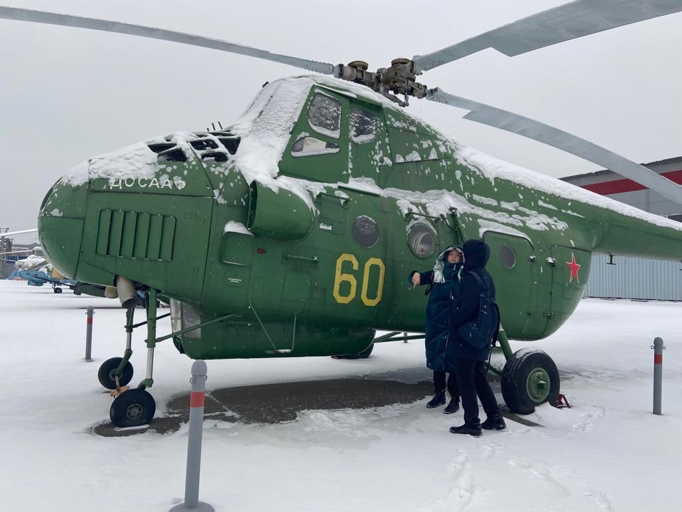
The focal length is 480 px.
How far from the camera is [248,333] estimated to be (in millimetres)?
5797

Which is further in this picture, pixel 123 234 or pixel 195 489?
pixel 123 234

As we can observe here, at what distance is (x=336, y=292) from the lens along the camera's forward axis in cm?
582

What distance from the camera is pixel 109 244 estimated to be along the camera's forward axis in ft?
15.6

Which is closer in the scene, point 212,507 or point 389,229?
point 212,507

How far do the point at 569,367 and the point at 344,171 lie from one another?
23.1ft

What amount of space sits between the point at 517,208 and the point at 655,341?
267cm

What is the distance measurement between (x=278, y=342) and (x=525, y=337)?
4.00m

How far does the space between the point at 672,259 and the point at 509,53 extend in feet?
22.9

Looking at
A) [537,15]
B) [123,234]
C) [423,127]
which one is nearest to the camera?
[123,234]

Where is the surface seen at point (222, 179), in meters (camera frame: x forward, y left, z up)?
(5.22, 1.28, 0.83)

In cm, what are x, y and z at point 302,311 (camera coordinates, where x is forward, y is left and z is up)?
(568, 45, -65)

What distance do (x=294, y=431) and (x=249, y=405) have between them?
1.24m

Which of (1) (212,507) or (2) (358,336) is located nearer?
(1) (212,507)

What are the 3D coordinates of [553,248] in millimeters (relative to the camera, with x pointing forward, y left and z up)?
(7734, -3412, 123)

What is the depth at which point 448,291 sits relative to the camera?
5961mm

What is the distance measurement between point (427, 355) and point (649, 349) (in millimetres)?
9510

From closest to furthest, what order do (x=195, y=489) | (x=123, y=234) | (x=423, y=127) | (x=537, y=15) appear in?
(x=195, y=489) → (x=123, y=234) → (x=537, y=15) → (x=423, y=127)

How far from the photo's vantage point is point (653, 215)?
10031mm

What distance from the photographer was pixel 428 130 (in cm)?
714

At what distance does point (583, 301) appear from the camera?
117 feet

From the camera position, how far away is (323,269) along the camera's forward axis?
18.8 feet

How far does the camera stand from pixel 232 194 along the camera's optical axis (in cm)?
522
